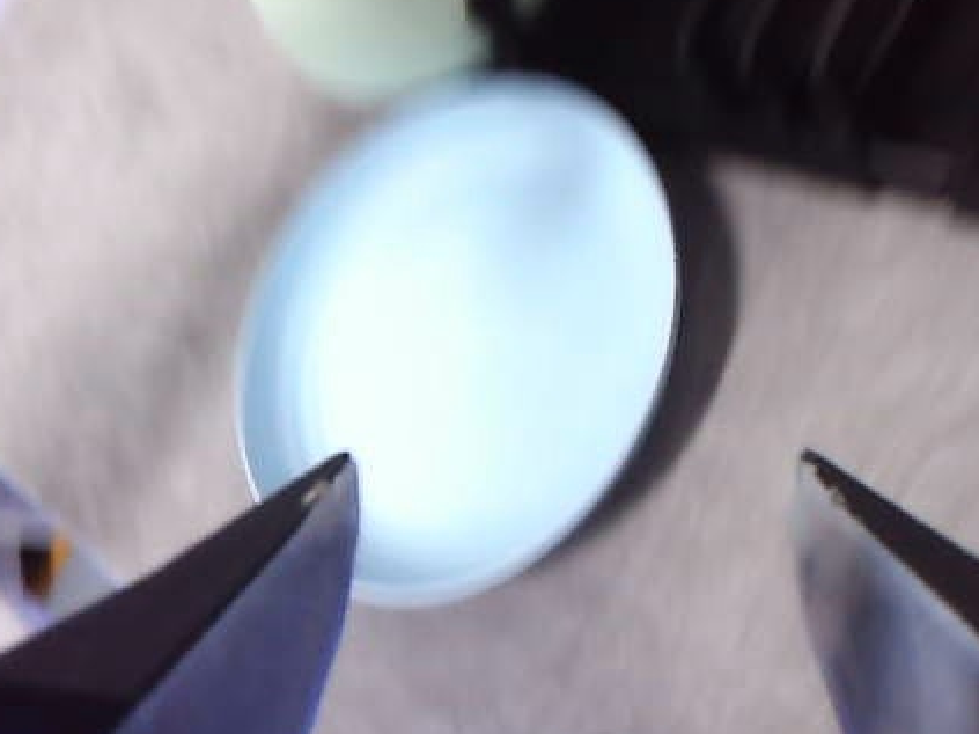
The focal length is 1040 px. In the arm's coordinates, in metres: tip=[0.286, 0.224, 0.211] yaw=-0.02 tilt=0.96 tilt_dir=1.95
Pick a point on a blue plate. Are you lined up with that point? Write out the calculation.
Blue plate: pixel (468, 316)
Spot straight below the gripper: (922, 672)
Error right in the picture ≈ -0.159 m
Error up in the picture ≈ 0.142 m
Picture right, in the arm's axes = (cos(yaw), sin(yaw)) = (cos(-0.02), sin(-0.02)) = (1.000, -0.020)
Picture up, in the arm's axes = (-sin(yaw), cos(yaw)) = (0.020, 1.000)
Move = error right · picture right + error up · picture up = -0.159 · (1.000, -0.020) + 0.142 · (0.020, 1.000) = (-0.156, 0.145) m
Goal = tip + move = (0.286, 0.224) + (-0.156, 0.145) = (0.130, 0.369) m
Distance to move = √((-0.156)² + 0.145²) = 0.213 m
Lined up (within 0.02 m)? 0.213 ≥ 0.02, so no
